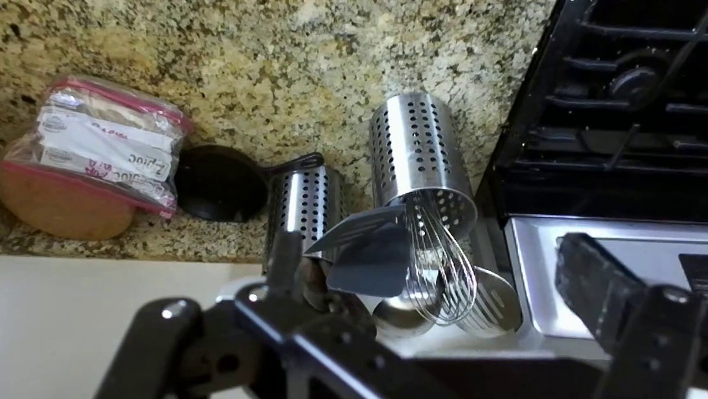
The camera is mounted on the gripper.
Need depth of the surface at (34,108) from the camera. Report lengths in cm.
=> 63.5 centimetres.
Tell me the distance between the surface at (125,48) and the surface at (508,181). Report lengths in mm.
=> 541 millimetres.
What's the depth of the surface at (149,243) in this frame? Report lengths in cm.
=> 74.9 centimetres.
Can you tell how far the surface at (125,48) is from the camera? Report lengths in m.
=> 0.577 metres.
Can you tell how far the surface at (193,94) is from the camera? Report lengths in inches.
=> 24.7 inches.
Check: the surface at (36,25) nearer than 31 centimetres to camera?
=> No.
